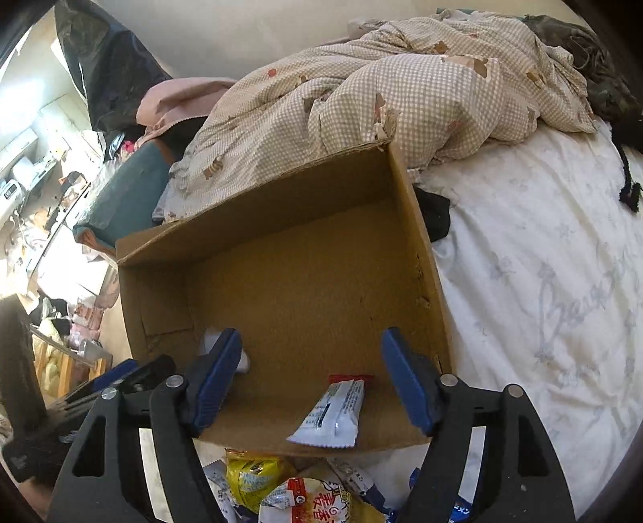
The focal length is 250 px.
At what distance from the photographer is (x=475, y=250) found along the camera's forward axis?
22.5 centimetres

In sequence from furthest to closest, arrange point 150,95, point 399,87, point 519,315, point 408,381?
point 150,95 → point 399,87 → point 519,315 → point 408,381

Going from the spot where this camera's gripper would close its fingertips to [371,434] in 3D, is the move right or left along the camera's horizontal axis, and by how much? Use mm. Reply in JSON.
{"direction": "right", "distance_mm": 39}

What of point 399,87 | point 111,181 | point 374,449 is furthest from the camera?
point 111,181

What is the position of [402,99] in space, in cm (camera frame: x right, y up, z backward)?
(12.0, 22.2, -25.6)

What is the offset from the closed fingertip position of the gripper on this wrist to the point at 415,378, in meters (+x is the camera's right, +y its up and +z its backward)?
(0.035, -0.002, 0.055)

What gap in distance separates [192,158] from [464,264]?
67.9 cm

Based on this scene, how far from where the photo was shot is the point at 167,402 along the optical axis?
6.0 centimetres

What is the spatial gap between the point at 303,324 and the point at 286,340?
0.083 ft

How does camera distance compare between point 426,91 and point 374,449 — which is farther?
point 426,91

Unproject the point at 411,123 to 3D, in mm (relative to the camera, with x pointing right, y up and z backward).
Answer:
(127, 183, -258)

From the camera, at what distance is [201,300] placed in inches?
11.27

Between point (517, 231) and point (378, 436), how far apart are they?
0.834 feet

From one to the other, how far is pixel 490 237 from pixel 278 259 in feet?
0.772

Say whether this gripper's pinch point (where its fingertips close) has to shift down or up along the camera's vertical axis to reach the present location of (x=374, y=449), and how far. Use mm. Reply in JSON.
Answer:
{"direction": "down", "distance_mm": 75}

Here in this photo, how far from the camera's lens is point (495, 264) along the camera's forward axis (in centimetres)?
20.5

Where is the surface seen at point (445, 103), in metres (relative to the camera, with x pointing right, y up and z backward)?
(0.164, 0.200, -0.220)

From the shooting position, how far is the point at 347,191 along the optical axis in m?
0.186

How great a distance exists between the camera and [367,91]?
0.287 metres

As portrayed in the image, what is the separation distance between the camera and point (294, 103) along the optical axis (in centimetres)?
38.0

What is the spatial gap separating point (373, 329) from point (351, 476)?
138 millimetres

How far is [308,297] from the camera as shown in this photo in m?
0.240

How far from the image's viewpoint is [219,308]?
0.905ft

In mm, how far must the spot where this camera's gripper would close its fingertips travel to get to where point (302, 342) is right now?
115

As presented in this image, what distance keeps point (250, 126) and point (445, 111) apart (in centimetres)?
41.4

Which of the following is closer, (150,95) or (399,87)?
(399,87)

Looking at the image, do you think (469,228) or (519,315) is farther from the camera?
(469,228)
